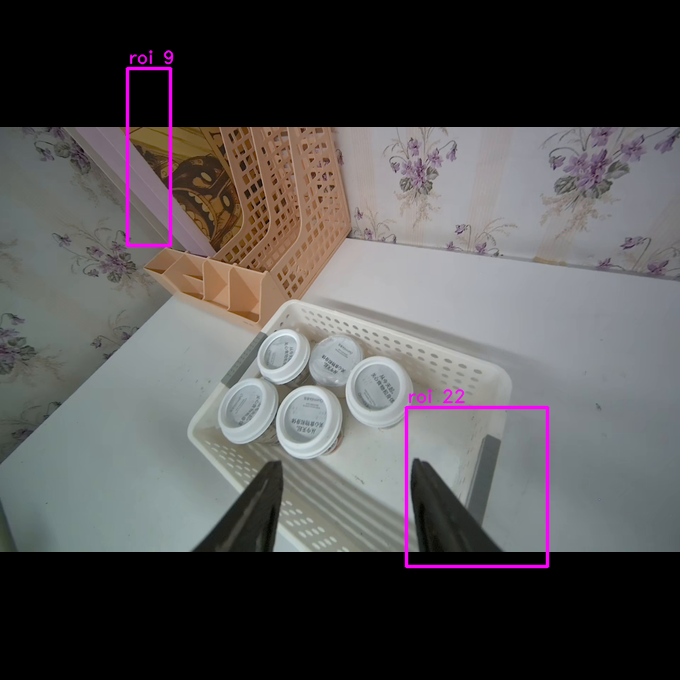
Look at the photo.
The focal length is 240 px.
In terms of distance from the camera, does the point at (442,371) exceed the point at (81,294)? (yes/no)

No

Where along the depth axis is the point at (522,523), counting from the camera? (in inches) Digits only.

9.0

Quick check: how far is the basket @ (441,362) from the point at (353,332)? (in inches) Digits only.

4.6

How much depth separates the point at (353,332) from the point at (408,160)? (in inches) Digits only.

3.5

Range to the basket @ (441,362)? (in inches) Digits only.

10.5

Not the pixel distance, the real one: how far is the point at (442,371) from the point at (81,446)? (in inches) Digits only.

23.4

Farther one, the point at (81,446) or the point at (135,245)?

point at (135,245)

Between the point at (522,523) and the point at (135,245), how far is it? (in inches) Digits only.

31.9

